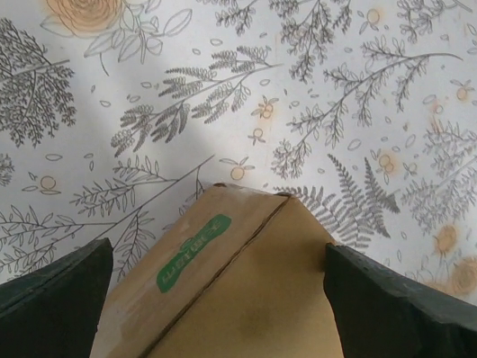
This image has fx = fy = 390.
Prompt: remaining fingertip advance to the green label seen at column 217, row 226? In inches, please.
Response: 0.6 in.

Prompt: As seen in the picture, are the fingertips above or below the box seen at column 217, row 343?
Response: Above.

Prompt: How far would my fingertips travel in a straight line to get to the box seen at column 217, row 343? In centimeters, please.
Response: 3.5 cm.

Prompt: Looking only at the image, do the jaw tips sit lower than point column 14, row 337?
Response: No.

